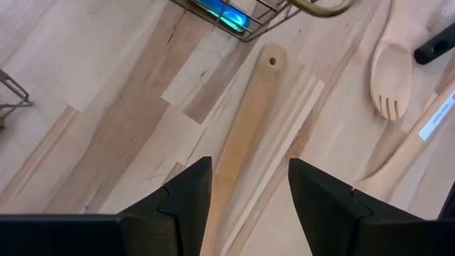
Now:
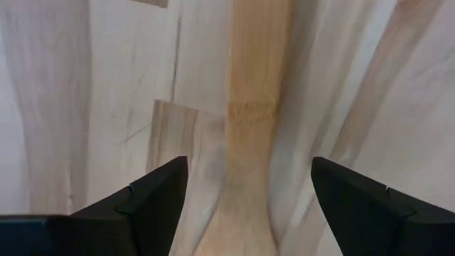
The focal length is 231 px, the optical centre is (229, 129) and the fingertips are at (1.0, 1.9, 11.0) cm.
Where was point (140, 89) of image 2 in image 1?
[171, 154]
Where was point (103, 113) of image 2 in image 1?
[143, 159]
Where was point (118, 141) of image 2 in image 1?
[143, 177]
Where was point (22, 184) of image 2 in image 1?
[52, 190]
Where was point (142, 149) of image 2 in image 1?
[156, 185]
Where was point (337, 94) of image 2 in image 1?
[259, 182]
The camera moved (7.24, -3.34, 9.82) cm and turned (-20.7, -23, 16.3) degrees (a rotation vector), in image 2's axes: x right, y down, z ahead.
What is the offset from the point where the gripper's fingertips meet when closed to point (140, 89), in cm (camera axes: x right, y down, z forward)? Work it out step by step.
In image 1: (171, 154)
Lens distortion: small
With the camera's turn undone = (171, 154) rotated by (20.7, 23, -16.3) degrees = (262, 72)
Disparity in x = 262 - 140 = 122 px
Pixels from centre = 262 - 229 = 33 px
Depth = (focal length · move right - pixels from centre · move ahead) / disparity = (231 · 7.24 - 33 · 9.82) / 122 = (1672.44 - 324.06) / 122 = 1348.38 / 122 = 11.1 cm
Right of the camera = (x - centre x) · depth / focal length = (140 - 229) · 11.1 / 231 = -4.3 cm
Down from the camera = (y - centre y) · depth / focal length = (89 - 129) · 11.1 / 231 = -1.9 cm
From the fingertips = (right, down, depth) - fingertips = (-4.3, -1.9, 11.1) - (1.0, 1.9, 11.0) = (-5.3, -3.8, 0.1) cm
Is that point where the fingertips would close? no
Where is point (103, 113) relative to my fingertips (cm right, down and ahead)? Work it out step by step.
In image 1: (143, 159)
Lens distortion: small
With the camera's turn undone = (143, 159) rotated by (20.7, 23, -16.3) degrees = (238, 84)
Disparity in x = 238 - 103 = 135 px
Pixels from centre = 238 - 229 = 9 px
Depth = (focal length · move right - pixels from centre · move ahead) / disparity = (231 · 7.24 - 9 · 9.82) / 135 = (1672.44 - 88.38) / 135 = 1584.06 / 135 = 11.7 cm
Right of the camera = (x - centre x) · depth / focal length = (103 - 229) · 11.7 / 231 = -6.4 cm
Down from the camera = (y - centre y) · depth / focal length = (113 - 129) · 11.7 / 231 = -0.8 cm
From the fingertips = (right, down, depth) - fingertips = (-6.4, -0.8, 11.7) - (1.0, 1.9, 11.0) = (-7.4, -2.7, 0.7) cm
Is that point where the fingertips would close? no
